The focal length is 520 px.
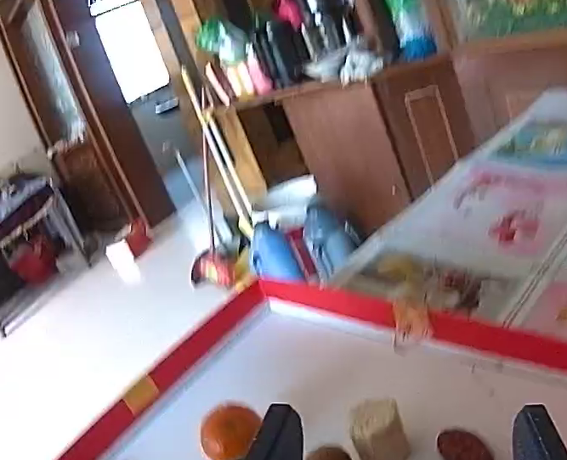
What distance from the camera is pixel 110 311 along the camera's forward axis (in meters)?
2.68

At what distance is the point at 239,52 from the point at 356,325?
5.584ft

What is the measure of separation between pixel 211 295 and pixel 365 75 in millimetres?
1258

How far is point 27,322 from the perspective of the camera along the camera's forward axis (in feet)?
10.29

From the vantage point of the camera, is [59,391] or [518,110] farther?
[59,391]

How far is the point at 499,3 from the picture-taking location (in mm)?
1258

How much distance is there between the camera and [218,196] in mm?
2332

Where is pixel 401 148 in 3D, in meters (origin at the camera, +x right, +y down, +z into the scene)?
(0.344, -0.247, 1.517)

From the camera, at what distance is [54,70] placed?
4.03m

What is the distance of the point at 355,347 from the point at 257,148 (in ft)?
6.21

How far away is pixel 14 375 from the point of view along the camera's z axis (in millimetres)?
2524

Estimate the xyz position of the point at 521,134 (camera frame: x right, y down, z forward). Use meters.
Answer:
(0.255, -0.110, 0.525)

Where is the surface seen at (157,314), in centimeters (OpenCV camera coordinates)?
(-59.9, 37.8, 238.9)

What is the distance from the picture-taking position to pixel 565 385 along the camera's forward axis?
0.22 meters

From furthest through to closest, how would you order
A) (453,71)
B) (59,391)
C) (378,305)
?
(59,391) > (453,71) > (378,305)

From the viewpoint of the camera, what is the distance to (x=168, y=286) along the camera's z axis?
2.64 meters

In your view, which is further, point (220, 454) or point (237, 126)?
point (237, 126)

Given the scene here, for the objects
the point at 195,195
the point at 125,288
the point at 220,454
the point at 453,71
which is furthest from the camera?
the point at 195,195

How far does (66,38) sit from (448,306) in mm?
3619

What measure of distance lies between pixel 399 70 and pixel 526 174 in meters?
1.06

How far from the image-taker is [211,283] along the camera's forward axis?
7.946 ft

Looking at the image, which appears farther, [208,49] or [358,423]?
[208,49]

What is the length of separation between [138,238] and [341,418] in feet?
10.70
